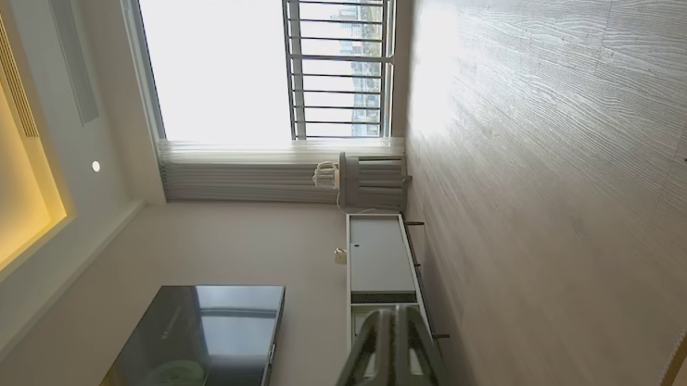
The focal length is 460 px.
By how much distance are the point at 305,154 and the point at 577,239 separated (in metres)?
2.834

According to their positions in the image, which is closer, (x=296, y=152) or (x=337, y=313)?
(x=337, y=313)

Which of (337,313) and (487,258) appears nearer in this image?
(487,258)

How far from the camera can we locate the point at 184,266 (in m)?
3.054

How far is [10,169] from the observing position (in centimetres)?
308.8

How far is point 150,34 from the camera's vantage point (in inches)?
149.61

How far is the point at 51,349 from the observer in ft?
8.135

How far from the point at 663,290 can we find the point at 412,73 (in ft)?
9.154

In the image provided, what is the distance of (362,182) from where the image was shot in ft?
10.796

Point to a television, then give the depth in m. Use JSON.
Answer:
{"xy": [177, 367], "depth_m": 2.113}

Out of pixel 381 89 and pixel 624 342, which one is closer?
pixel 624 342

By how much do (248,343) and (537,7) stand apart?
6.067 feet

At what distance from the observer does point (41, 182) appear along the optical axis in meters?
3.260

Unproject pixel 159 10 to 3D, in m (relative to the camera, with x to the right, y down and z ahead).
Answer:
(-1.365, -1.361, 3.739)

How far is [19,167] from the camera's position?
3158 millimetres

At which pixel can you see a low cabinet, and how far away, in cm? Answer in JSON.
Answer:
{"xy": [381, 258], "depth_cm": 221.9}

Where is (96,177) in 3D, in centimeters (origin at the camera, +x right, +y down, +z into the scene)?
(-184.9, -10.8, 366.8)

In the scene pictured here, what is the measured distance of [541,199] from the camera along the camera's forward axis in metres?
1.109

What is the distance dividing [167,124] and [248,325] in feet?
7.487
